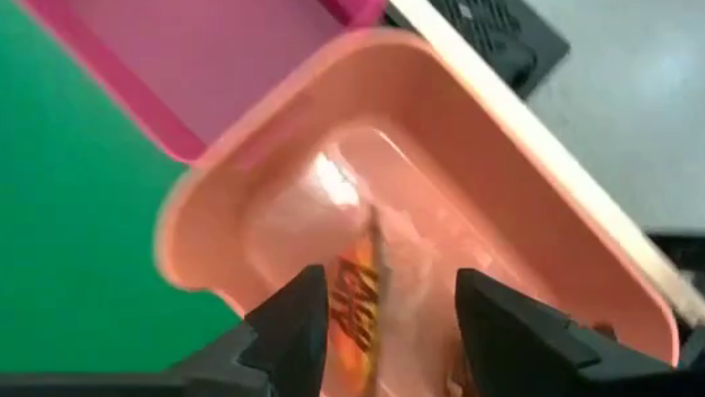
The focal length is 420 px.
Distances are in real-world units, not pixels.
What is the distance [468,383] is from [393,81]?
15.8 centimetres

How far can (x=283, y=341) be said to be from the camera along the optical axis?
6.6 cm

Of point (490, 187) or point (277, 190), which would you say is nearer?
point (490, 187)

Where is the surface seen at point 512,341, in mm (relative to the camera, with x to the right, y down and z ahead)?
(29, 26, 75)

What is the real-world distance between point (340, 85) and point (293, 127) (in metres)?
0.029

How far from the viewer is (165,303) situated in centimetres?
24.3

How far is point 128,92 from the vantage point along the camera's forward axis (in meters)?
0.205

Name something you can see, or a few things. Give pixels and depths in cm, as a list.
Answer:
- packet [362,306]: 18.0 cm

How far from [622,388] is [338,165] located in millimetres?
205

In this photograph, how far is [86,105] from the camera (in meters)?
0.247

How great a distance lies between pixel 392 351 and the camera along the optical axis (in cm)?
24.4

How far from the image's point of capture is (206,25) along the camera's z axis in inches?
9.90

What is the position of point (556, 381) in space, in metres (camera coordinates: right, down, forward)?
(0.030, 0.027, 0.062)

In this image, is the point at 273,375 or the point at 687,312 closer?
the point at 273,375

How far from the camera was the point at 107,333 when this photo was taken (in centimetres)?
24.0

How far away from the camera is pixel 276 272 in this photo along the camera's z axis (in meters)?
0.243

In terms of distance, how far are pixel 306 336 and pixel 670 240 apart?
0.362m

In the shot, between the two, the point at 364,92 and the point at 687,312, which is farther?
the point at 687,312
